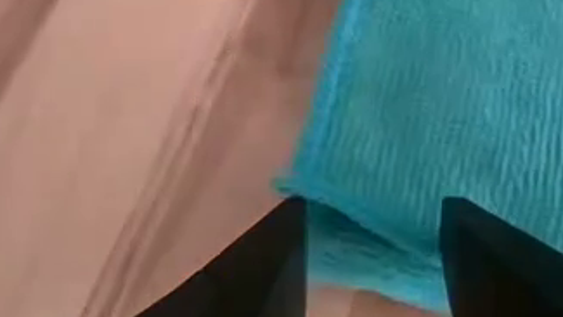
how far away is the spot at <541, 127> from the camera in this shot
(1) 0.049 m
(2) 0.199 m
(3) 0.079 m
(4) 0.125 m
4
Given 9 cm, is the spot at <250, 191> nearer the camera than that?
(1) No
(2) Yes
1
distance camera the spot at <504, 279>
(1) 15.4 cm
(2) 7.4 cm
2
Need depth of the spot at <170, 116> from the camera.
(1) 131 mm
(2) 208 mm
1
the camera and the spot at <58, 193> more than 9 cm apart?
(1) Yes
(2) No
1
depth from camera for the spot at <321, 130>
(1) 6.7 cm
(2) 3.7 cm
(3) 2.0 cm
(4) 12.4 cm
4
